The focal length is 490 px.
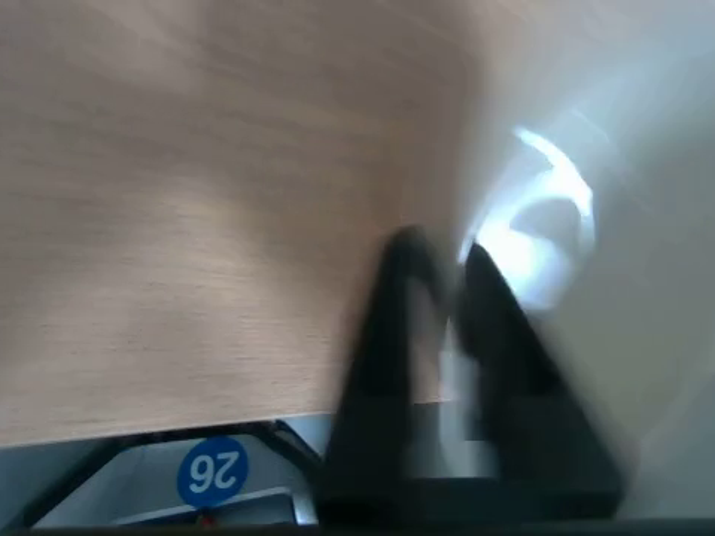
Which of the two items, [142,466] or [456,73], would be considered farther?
[142,466]

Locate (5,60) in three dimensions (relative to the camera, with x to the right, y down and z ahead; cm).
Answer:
(-7.2, -4.3, 10.6)

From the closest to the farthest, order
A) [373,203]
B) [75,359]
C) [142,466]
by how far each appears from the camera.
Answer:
[75,359], [373,203], [142,466]

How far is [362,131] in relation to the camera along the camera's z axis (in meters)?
0.156

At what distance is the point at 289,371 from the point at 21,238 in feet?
0.231

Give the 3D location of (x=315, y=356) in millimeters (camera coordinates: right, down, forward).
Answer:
(-13, 26, 146)

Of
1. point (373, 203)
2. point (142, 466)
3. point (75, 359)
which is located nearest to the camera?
point (75, 359)

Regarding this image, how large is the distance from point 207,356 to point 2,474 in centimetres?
77.9

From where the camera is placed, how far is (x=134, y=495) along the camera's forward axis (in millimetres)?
624

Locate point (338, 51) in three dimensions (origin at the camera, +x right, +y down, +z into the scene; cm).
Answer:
(-0.6, -6.8, 15.5)

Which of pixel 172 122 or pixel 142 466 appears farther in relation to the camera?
pixel 142 466

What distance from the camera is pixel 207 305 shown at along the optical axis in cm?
12.7

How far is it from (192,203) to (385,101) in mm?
73

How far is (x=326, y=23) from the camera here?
153 mm

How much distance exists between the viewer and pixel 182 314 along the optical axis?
0.123m

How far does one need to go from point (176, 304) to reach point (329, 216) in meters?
0.051

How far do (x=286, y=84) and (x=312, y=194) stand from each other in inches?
1.28

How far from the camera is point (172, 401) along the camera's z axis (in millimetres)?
121

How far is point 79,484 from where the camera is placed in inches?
24.33

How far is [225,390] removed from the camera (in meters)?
0.129

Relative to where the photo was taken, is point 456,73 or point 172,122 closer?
point 172,122

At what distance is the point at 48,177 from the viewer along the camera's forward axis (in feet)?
0.358

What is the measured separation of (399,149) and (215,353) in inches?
3.41
